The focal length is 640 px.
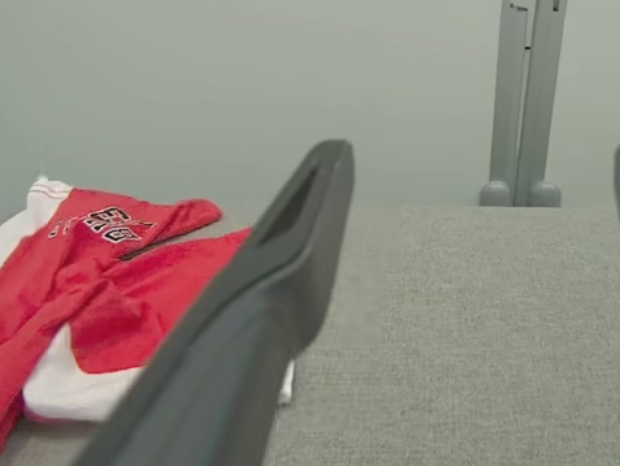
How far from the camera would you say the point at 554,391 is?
309mm

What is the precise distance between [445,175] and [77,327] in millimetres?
554

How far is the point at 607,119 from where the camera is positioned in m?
0.737

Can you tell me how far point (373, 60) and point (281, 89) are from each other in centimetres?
11.8

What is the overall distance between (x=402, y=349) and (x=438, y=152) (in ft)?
1.601

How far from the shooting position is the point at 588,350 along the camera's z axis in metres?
0.329

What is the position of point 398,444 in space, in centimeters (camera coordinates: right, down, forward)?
(4.0, 9.3, 29.7)

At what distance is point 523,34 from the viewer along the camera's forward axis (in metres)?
0.701

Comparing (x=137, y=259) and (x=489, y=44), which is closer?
(x=137, y=259)

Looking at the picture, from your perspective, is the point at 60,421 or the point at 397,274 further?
the point at 397,274

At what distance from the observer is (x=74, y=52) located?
796 millimetres

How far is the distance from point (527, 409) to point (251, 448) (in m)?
0.256

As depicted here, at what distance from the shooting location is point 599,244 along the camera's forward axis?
16.78 inches

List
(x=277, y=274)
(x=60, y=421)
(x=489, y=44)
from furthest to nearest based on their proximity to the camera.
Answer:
(x=489, y=44) → (x=60, y=421) → (x=277, y=274)

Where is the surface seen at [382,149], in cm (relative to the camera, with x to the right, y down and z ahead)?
(9.1, -10.5, 80.4)

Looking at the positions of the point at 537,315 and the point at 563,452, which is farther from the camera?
the point at 537,315

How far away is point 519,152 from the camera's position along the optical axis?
0.780m

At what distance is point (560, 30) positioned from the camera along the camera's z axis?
69.1 cm

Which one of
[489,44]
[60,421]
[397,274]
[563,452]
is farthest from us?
[489,44]

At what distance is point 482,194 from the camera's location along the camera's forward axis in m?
0.814

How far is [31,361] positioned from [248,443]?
0.915 ft

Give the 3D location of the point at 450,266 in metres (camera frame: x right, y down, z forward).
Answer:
(0.091, 0.022, 0.413)

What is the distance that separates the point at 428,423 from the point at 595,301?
0.443 ft
